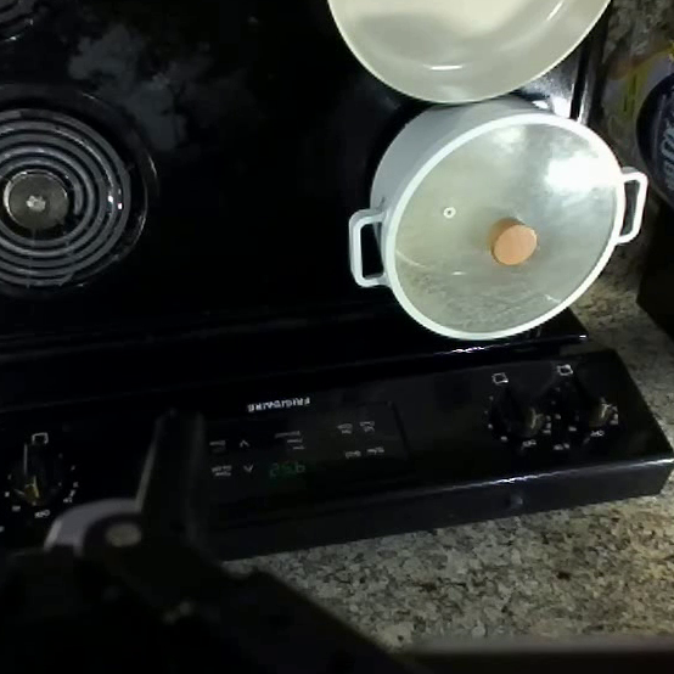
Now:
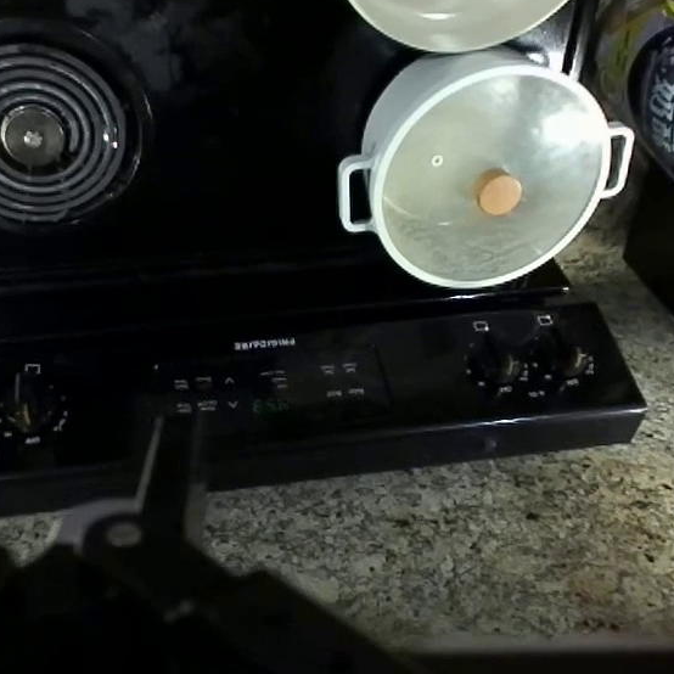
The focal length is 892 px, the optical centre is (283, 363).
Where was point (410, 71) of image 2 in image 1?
[417, 123]
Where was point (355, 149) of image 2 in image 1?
[364, 203]
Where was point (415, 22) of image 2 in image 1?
[421, 74]
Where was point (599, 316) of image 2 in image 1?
[618, 363]
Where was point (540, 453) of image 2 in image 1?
[567, 507]
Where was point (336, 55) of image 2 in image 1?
[340, 109]
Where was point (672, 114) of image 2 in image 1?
out of view
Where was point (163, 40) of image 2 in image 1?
[167, 100]
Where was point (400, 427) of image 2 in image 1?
[422, 486]
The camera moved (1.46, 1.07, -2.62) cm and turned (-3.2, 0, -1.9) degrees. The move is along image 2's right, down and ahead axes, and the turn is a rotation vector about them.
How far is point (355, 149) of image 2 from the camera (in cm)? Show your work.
Same point in image 1: (364, 203)
Lens distortion: small
Corrected for the turn = (364, 203) rotated by (3.2, 0, 1.9) degrees = (371, 154)
Parallax in x = 371 - 355 = 16 px
Pixels from centre = 371 - 283 = 88 px
Depth = (focal length * move right - pixels from centre * move ahead) / parallax = (892 * 1.46 - 88 * (-2.62)) / 16 = (1302.32 - (-230.56)) / 16 = 1532.88 / 16 = 95.8 cm
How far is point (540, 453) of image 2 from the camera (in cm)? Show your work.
Same point in image 1: (567, 507)
Lens distortion: small
Corrected for the turn = (567, 507) rotated by (3.2, 0, 1.9) degrees = (561, 466)
Parallax in x = 561 - 540 = 21 px
Pixels from centre = 561 - 283 = 278 px
Depth = (focal length * move right - pixels from centre * move ahead) / parallax = (892 * 1.46 - 278 * (-2.62)) / 21 = (1302.32 - (-728.36)) / 21 = 2030.68 / 21 = 96.7 cm
